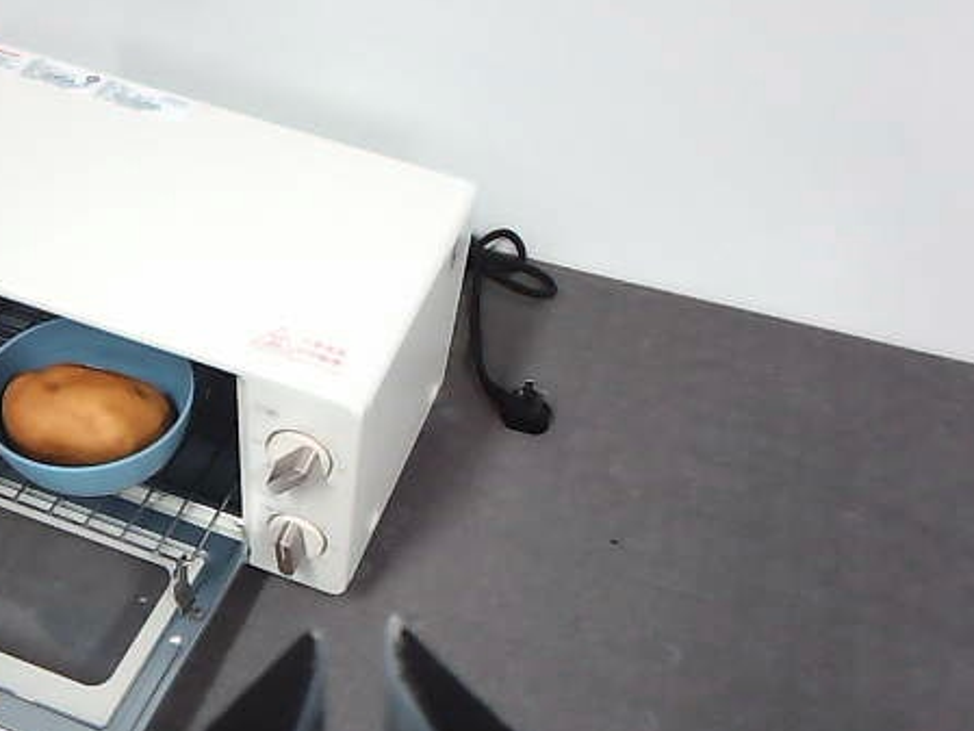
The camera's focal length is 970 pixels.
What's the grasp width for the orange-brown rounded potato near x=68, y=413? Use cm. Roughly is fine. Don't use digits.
six centimetres
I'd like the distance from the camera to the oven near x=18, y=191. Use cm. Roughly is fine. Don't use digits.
fifty-five centimetres
